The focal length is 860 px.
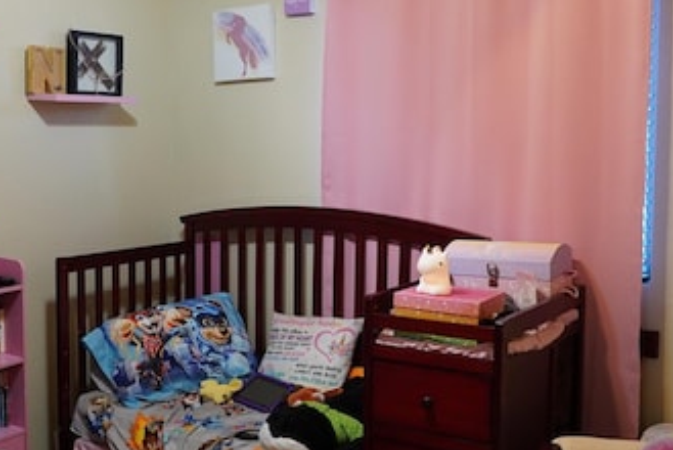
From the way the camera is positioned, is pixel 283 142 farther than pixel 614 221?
Yes

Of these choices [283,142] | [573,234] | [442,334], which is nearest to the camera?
[442,334]

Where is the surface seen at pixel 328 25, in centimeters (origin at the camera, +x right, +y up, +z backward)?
(-3, 78, -338)

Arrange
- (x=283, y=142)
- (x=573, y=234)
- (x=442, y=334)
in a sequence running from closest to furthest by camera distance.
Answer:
1. (x=442, y=334)
2. (x=573, y=234)
3. (x=283, y=142)

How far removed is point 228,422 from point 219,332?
544mm

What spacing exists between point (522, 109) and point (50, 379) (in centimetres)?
215

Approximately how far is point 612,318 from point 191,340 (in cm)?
155

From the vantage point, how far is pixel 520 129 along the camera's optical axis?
3004mm

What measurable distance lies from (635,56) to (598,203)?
1.58 ft

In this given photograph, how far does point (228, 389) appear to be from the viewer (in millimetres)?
3252

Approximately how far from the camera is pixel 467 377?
2.37 m

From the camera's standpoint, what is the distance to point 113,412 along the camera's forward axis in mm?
3100

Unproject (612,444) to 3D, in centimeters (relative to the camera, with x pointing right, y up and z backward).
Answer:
(71, -56, -225)

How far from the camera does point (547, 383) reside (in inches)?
104

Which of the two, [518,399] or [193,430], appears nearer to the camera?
[518,399]

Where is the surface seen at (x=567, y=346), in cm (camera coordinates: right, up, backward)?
(73, -39, -279)

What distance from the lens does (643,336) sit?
113 inches

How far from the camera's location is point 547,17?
2919mm

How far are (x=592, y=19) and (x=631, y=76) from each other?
0.23m

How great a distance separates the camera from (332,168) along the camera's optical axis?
3419 millimetres

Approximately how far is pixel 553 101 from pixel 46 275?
2078mm

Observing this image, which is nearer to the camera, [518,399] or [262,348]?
[518,399]

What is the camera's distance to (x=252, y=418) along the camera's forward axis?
3.03m
